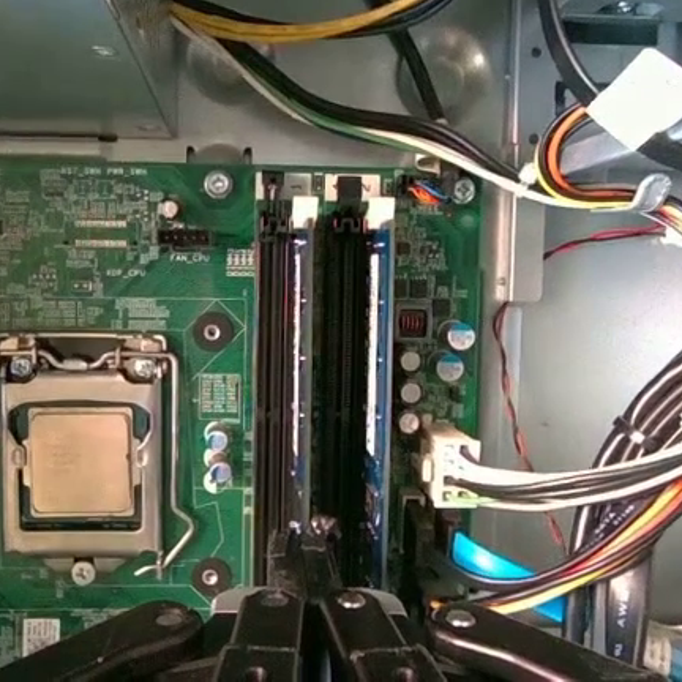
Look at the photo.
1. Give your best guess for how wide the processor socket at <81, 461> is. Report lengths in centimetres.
Close to 3.0 centimetres.
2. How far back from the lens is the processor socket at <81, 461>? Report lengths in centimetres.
Its depth is about 18.2 centimetres.
